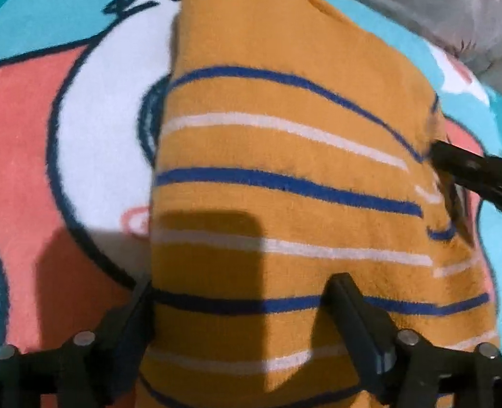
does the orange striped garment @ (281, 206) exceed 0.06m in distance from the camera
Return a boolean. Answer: True
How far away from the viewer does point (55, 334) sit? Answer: 0.109m
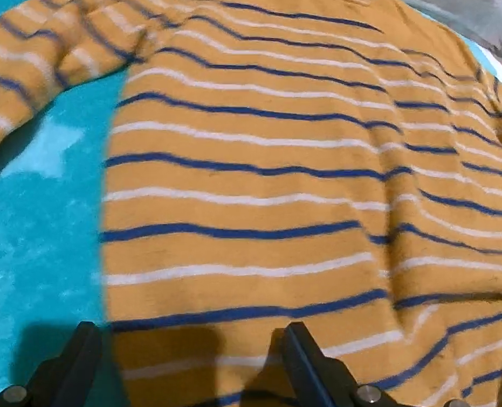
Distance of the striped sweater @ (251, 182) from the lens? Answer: 0.168m
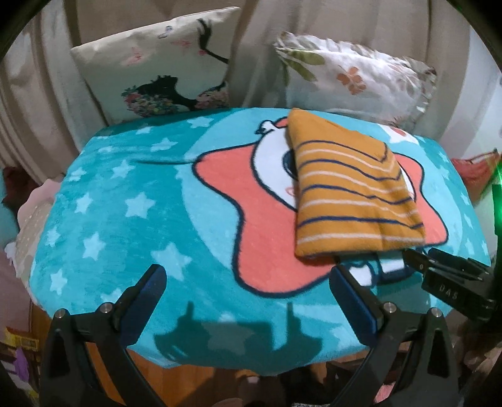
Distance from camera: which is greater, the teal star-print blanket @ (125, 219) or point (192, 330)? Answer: The teal star-print blanket @ (125, 219)
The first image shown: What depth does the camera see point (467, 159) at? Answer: 0.142m
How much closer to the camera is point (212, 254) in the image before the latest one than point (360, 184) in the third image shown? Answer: 0.084m
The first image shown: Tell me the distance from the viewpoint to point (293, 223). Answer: 0.098m
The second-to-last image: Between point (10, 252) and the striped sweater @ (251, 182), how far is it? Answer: 0.126m
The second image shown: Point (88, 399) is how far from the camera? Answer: 0.110m
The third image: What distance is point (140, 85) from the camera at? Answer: 0.294m
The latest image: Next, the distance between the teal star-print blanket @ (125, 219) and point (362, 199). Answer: 0.340m
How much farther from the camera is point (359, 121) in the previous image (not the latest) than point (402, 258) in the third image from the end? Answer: 0.089m
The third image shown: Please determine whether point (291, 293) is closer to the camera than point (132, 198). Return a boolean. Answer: True
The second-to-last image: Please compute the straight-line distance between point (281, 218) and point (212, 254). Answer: 0.041m
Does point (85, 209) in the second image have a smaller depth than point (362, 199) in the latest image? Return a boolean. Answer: True
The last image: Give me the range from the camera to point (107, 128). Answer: 0.423m
